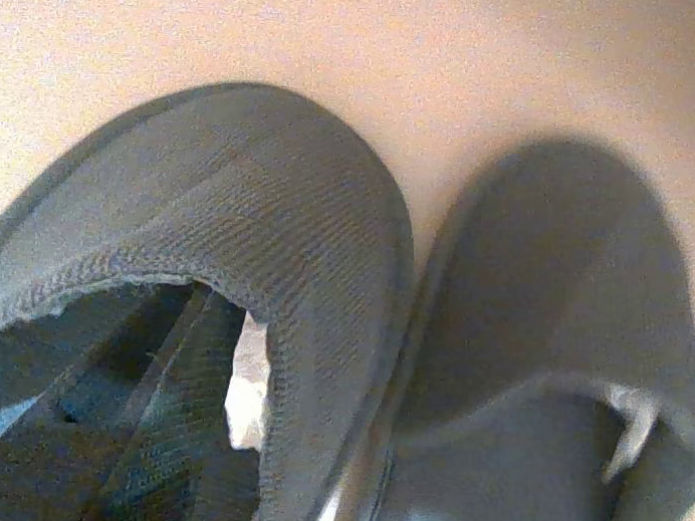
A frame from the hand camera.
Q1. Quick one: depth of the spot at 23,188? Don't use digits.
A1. Twenty-two centimetres

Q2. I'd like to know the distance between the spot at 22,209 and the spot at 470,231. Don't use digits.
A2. Seventeen centimetres

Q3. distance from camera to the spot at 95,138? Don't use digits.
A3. Twenty-four centimetres

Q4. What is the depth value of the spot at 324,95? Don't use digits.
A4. Twenty-nine centimetres

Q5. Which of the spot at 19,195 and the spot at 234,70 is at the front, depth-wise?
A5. The spot at 19,195

